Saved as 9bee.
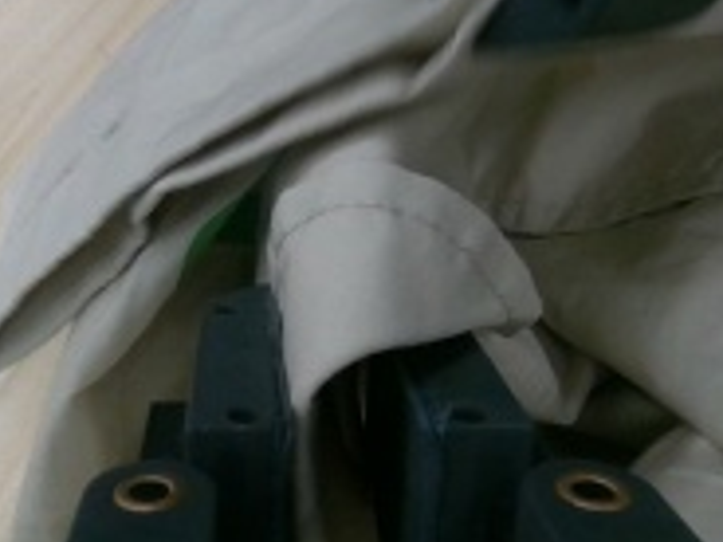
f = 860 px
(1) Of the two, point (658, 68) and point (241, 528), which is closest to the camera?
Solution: point (241, 528)
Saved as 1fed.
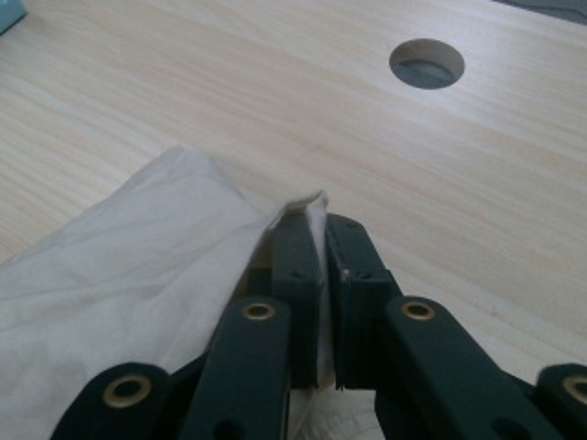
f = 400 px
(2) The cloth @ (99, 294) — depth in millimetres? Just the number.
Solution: 187
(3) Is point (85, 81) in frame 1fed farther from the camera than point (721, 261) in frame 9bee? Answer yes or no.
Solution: Yes.
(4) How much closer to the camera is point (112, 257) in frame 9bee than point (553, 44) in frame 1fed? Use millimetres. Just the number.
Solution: 180
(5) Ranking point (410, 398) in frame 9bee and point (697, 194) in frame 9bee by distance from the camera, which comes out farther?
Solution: point (697, 194) in frame 9bee
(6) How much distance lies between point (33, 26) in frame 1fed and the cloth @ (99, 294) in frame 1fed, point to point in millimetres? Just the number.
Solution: 265
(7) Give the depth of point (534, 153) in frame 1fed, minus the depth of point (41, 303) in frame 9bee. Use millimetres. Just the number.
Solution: 123
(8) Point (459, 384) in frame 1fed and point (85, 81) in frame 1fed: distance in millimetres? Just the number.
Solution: 314
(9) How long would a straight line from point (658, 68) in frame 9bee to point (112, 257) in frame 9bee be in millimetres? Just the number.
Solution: 105
